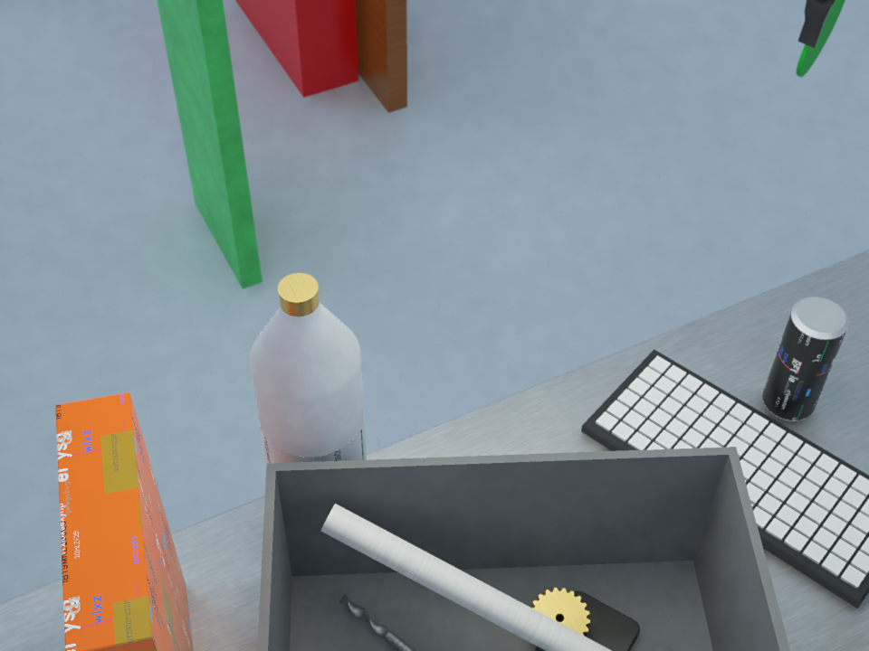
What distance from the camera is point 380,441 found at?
6.982 ft

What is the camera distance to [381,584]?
107.5cm

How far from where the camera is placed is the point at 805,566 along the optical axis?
3.545ft

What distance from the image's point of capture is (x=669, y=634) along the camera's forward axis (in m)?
1.046

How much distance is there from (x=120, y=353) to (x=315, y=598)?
1301 millimetres

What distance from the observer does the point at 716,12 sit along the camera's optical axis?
118.78 inches

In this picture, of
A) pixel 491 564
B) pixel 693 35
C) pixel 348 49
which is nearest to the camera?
pixel 491 564

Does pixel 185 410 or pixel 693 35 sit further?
pixel 693 35

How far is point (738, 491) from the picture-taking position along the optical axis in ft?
3.106

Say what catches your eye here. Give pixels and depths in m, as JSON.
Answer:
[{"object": "coaster", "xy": [814, 51], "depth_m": 1.103}, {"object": "bottle", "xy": [308, 381], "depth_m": 0.918}]

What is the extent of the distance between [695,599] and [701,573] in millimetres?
23

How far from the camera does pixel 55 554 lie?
6.464 ft

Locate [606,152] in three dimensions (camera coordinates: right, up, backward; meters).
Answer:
(0.382, 0.384, -2.655)

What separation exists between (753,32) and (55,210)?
1715 millimetres

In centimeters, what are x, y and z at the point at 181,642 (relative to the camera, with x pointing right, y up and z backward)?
(-19.7, -24.7, -93.1)

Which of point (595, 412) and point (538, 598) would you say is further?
point (595, 412)

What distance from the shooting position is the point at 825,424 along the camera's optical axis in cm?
120.2

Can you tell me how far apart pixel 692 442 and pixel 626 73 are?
1.836 m
